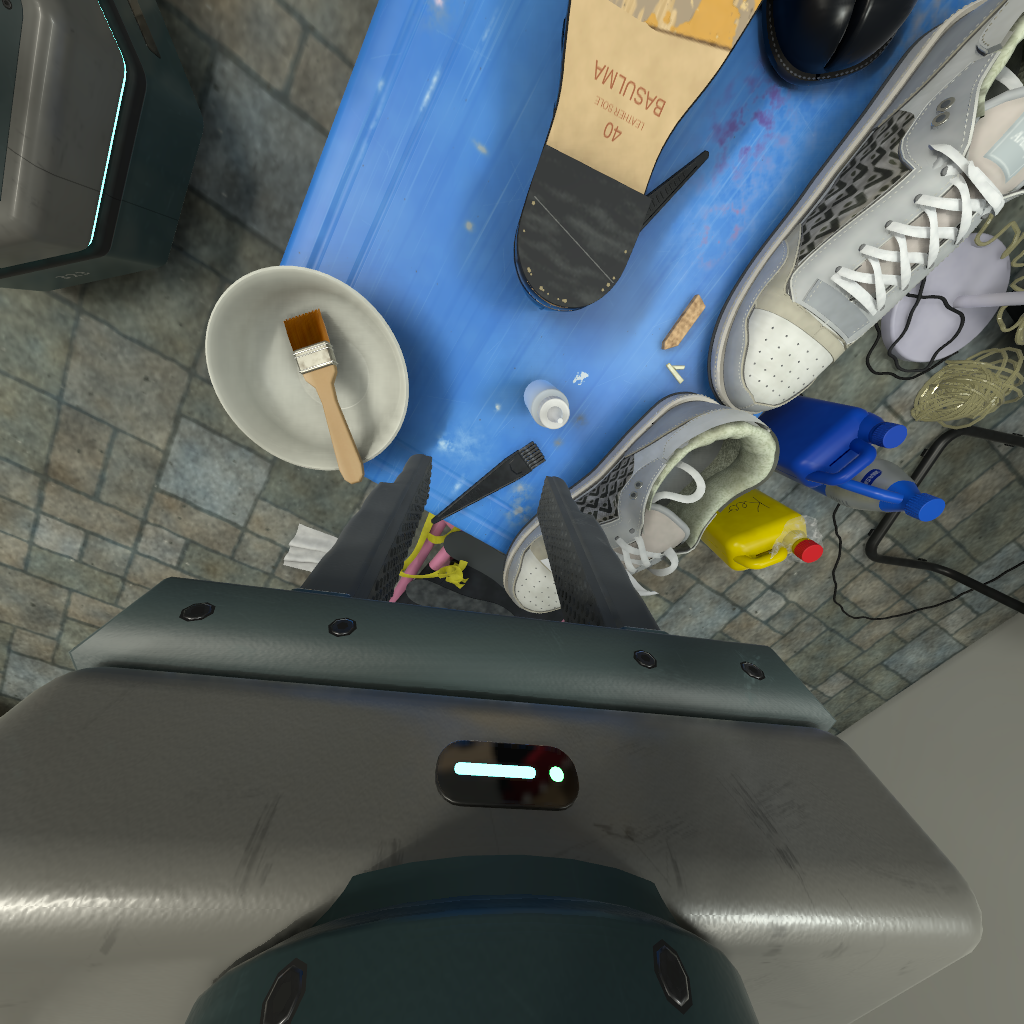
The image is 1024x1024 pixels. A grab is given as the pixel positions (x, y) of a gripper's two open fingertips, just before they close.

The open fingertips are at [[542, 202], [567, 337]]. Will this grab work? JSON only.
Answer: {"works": false, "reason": "finger_hits_object"}

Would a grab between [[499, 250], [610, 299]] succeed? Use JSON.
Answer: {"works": true}

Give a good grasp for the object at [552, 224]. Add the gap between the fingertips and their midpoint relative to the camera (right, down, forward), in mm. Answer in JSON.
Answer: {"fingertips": [[503, 262], [616, 287]], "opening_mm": 85, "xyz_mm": [36, -172, 273]}

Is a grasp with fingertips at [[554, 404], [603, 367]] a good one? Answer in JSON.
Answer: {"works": false, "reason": "finger_hits_object"}

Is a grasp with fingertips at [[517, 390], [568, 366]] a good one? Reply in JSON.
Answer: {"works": false, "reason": "misses"}

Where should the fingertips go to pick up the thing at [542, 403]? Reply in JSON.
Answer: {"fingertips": [[529, 429], [573, 389]]}

